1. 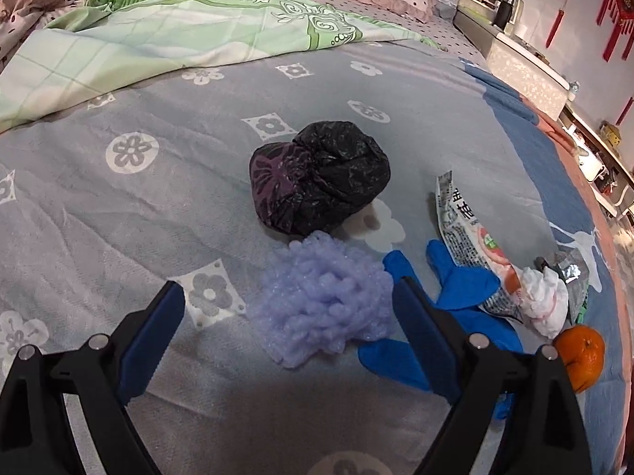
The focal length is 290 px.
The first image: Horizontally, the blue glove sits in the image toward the right.
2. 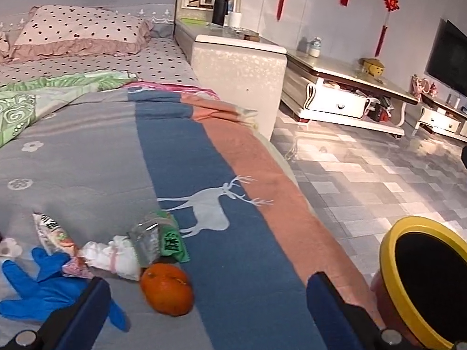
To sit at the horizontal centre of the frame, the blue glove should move right.
